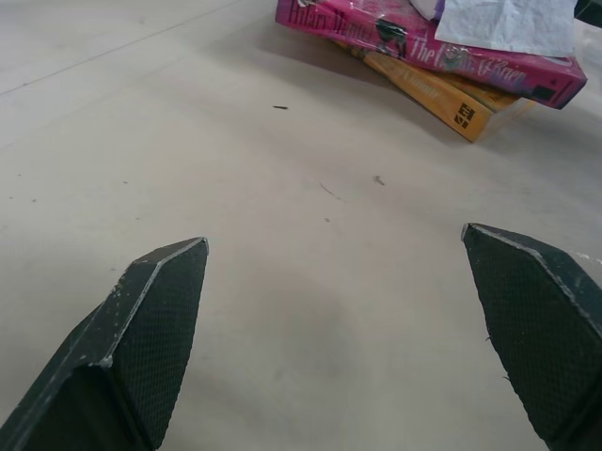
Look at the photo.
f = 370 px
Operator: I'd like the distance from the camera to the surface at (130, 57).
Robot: About 25.6 cm
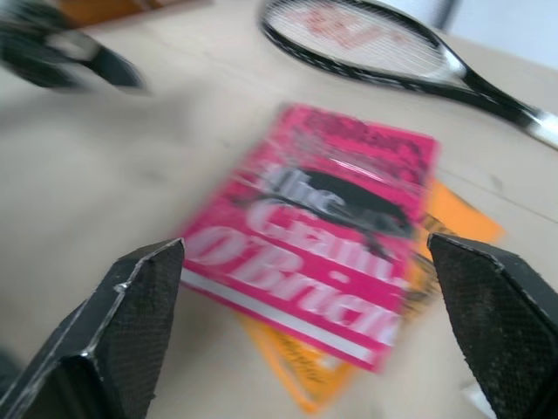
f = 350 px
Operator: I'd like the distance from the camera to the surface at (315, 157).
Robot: About 31.9 cm
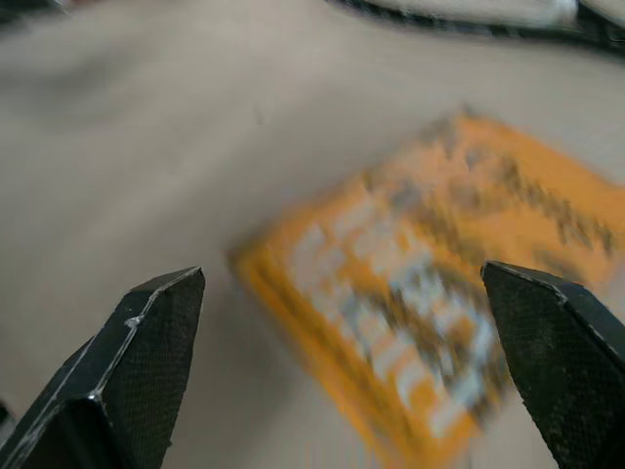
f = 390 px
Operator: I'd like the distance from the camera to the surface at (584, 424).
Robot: About 6.4 cm
